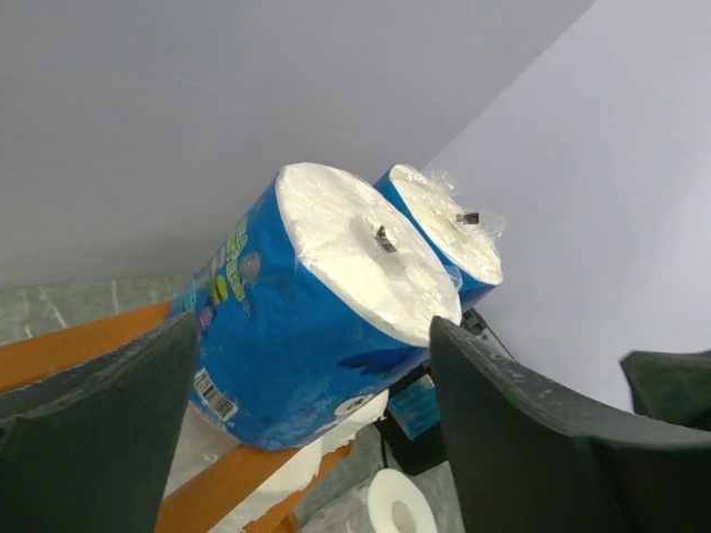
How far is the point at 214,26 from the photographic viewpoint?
40.9cm

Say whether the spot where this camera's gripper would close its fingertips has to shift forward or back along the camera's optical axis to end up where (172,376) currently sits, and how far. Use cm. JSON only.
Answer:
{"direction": "back", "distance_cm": 2.6}

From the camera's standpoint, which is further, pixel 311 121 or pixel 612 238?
pixel 612 238

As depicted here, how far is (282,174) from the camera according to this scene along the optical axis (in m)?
0.210

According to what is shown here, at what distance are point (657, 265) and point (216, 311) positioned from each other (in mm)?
751

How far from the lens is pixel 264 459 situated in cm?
23.1

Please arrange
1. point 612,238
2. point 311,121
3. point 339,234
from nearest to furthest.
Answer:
point 339,234 → point 311,121 → point 612,238

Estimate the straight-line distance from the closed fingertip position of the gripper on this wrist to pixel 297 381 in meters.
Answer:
0.062

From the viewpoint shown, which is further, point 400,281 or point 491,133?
point 491,133

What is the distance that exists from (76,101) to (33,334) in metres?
0.259

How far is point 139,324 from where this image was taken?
0.753ft

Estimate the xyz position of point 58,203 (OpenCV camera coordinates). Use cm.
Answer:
(-29.5, -6.2, 45.8)

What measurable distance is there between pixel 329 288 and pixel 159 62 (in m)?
0.329

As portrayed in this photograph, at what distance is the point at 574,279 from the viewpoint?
80.4cm

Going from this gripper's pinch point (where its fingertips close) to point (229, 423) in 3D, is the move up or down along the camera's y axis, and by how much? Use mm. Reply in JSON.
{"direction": "down", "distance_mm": 55}

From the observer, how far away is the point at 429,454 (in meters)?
0.726

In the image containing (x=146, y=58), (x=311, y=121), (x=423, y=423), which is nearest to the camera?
(x=146, y=58)

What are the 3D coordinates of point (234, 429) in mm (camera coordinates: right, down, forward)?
(-57, 76, 221)

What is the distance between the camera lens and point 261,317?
0.194m

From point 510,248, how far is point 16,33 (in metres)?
0.747

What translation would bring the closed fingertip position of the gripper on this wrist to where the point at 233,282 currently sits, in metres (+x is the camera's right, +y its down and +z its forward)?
(-0.038, -0.012, 0.052)

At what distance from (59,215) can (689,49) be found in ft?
2.846

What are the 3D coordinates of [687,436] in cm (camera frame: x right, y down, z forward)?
(4.4, 2.3, 6.6)

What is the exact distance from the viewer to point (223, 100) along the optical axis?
0.485m

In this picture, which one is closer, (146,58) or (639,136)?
(146,58)

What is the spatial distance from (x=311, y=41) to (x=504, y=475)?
1.618ft

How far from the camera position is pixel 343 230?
0.207 m
